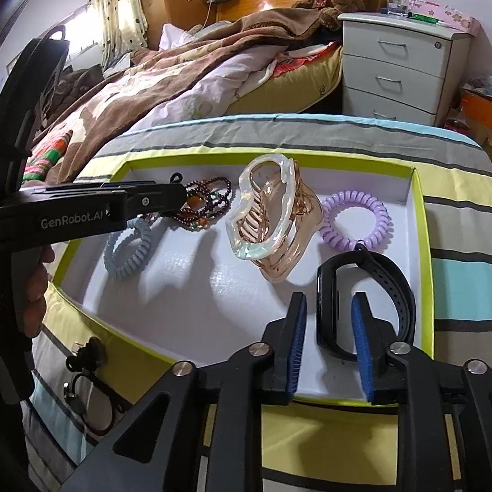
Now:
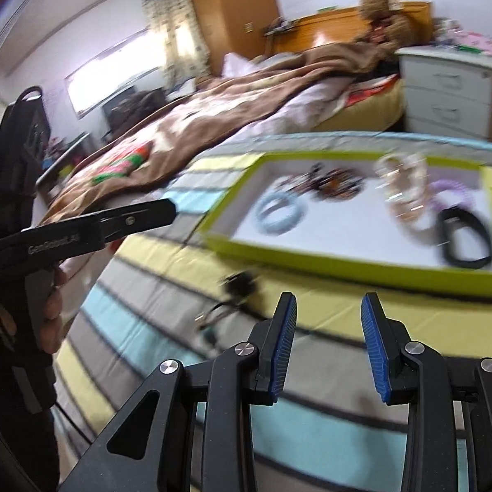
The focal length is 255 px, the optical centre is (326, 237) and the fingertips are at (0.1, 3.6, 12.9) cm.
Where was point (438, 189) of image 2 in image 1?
[338, 208]
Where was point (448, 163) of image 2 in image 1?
[362, 166]
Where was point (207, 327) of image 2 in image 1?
[76, 398]
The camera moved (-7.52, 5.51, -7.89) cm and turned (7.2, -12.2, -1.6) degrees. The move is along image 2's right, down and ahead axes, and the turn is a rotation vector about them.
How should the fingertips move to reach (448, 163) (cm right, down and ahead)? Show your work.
Match in image 1: (362, 166)
Lens distortion: too large to triangulate
Estimated depth ≈ 25.3 cm
Right of the camera ≈ 13.5 cm
Down from the camera ≈ -8.2 cm
Offset = (right, down, depth) − fingertips = (13.5, -8.2, 25.3) − (0.1, 3.6, 12.9) = (13.4, -11.8, 12.4) cm
Between the fingers? no
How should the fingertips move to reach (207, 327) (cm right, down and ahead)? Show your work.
Match in image 1: (76, 398)
Lens distortion: too large to triangulate
Estimated depth ≈ 19.0 cm
Right of the camera ≈ -10.2 cm
Down from the camera ≈ 7.7 cm
Offset = (right, down, depth) − fingertips = (-10.2, 7.7, 19.0) − (0.1, 3.6, 12.9) = (-10.3, 4.1, 6.1) cm
Between the fingers? no
